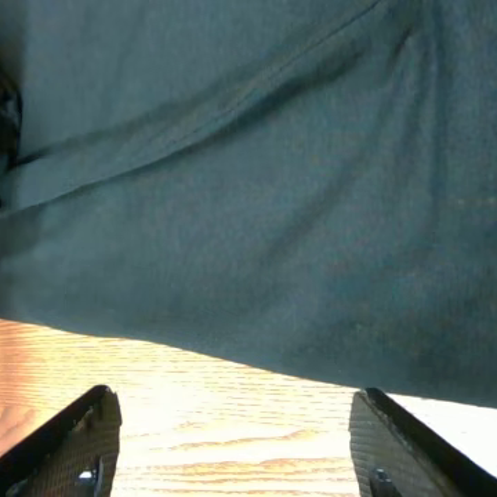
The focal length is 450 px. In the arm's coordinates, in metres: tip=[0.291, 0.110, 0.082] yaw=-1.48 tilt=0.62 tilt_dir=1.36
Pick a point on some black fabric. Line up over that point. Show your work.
Black fabric: pixel (340, 192)
Spot straight below the gripper: (371, 289)
Gap right in the image: about -0.015 m
Gap up in the image: about 0.035 m
Image right, in the arm's axes = (cos(yaw), sin(yaw)) = (cos(-1.48), sin(-1.48)) = (0.091, -0.996)
Image up, in the arm's axes = (-sin(yaw), cos(yaw)) = (0.996, 0.091)
Move = gap right * image right + gap up * image up = -0.015 * (0.091, -0.996) + 0.035 * (0.996, 0.091) = (0.033, 0.018) m
Target = tip + move = (0.291, 0.110) + (0.033, 0.018) = (0.324, 0.128) m
Distance to move = sqrt(0.033^2 + 0.018^2) = 0.038 m
Already lined up (within 0.02 m)? 0.038 >= 0.02, so no
